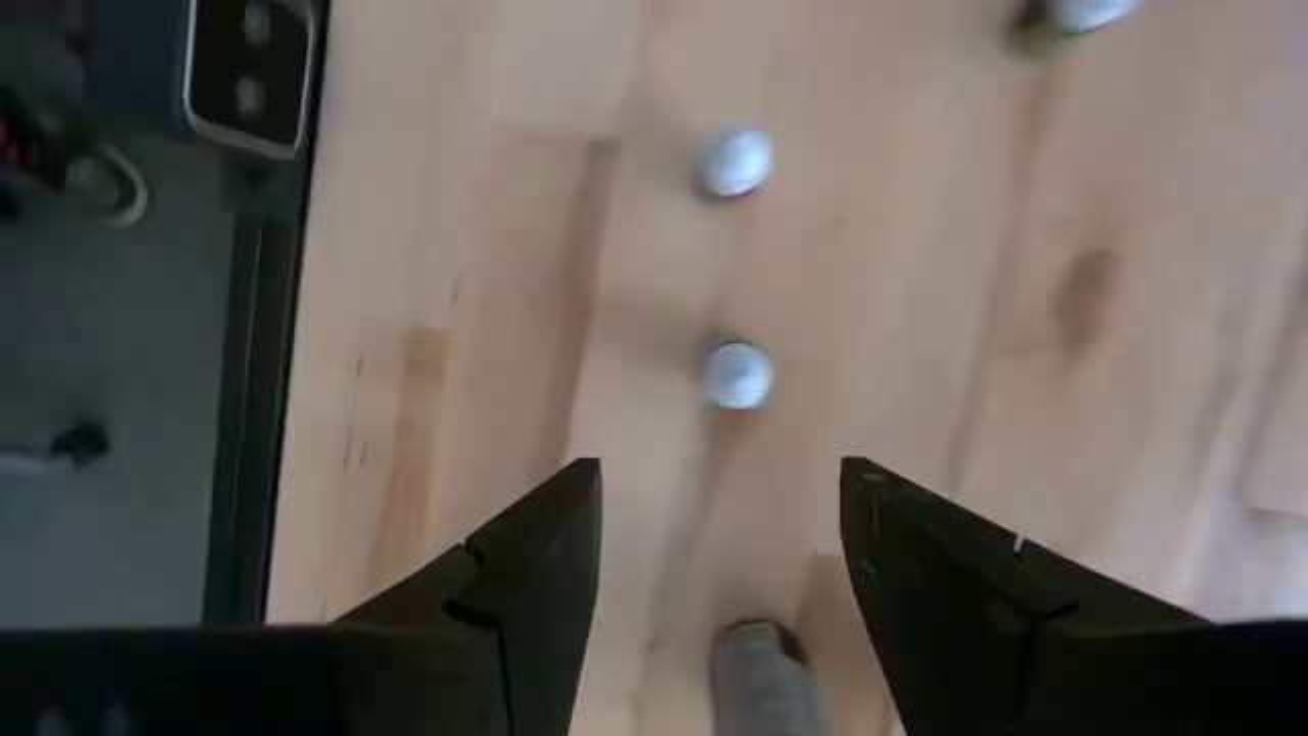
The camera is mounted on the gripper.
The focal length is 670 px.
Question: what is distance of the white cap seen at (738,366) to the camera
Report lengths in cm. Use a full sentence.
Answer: The white cap seen at (738,366) sits 17.7cm from the camera.

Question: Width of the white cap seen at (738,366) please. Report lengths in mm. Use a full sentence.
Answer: A gripper closing on the white cap seen at (738,366) needs an opening of about 18mm.

